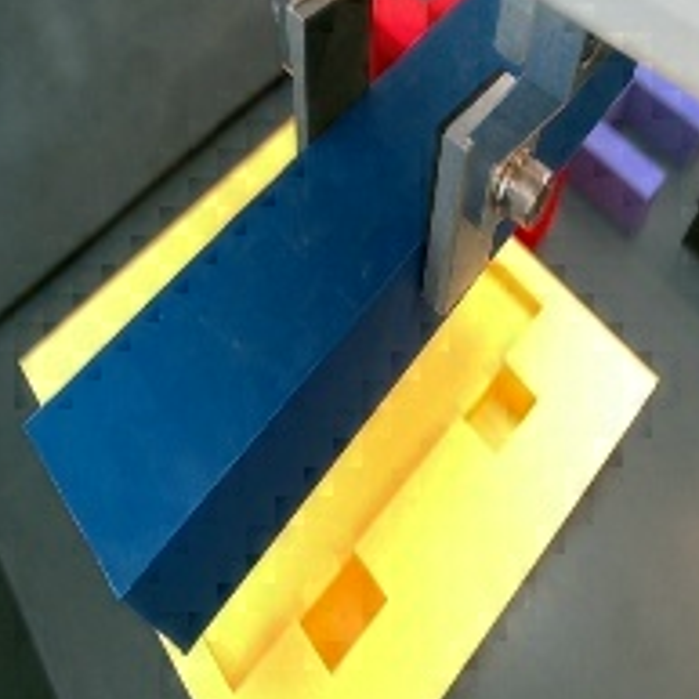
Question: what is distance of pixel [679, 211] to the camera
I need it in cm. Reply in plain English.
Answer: The camera is separated from pixel [679, 211] by 37.6 cm.

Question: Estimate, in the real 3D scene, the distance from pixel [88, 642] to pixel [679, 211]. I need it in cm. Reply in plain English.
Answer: Going straight from pixel [88, 642] to pixel [679, 211] covers 40.9 cm.

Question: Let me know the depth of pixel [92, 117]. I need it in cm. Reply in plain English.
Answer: Relative to the camera, pixel [92, 117] sits at a depth of 37.5 cm.

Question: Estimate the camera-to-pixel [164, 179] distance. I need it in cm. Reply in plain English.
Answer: Looking through the camera, pixel [164, 179] is about 41.0 cm away.

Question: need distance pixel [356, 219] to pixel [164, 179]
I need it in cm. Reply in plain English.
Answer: The distance separating pixel [356, 219] and pixel [164, 179] is roughly 30.5 cm.

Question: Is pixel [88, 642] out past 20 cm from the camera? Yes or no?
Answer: Yes

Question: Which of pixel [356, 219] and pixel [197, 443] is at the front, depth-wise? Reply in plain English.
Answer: When pixel [356, 219] and pixel [197, 443] are compared by distance to the camera, the closer is pixel [197, 443].

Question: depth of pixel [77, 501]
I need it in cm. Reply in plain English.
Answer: From where the picture was taken, pixel [77, 501] is about 11.4 cm away.

